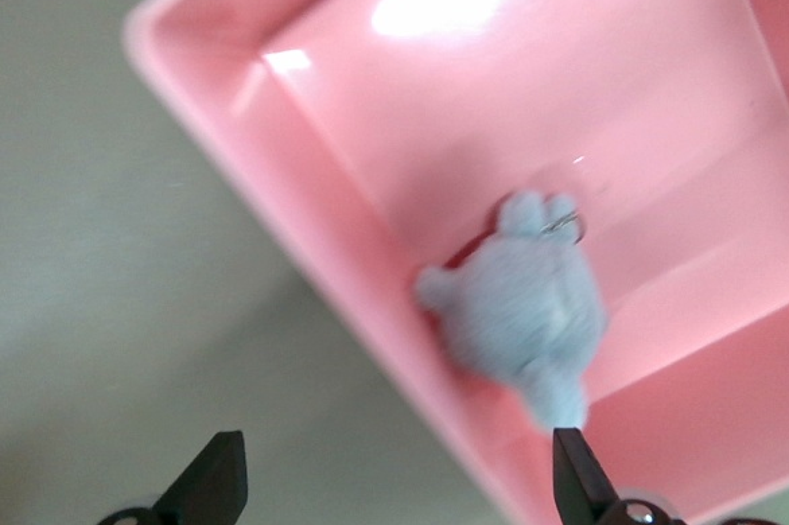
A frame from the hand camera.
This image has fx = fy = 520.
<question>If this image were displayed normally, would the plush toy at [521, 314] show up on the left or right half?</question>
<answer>right</answer>
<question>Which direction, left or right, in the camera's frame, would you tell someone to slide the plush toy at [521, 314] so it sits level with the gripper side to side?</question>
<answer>left</answer>
